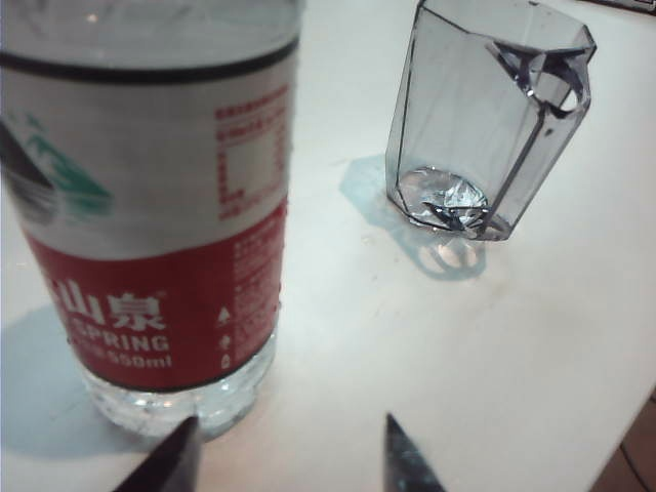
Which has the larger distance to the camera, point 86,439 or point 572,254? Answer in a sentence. Point 572,254, it's more distant.
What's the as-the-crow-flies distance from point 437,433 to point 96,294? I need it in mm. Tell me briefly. Close to 127 mm.
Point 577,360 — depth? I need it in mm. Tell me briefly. About 206 mm.
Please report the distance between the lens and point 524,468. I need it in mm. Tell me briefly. About 166 mm from the camera.
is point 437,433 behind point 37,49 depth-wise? yes
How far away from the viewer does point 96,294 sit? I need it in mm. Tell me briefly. Close to 102 mm.
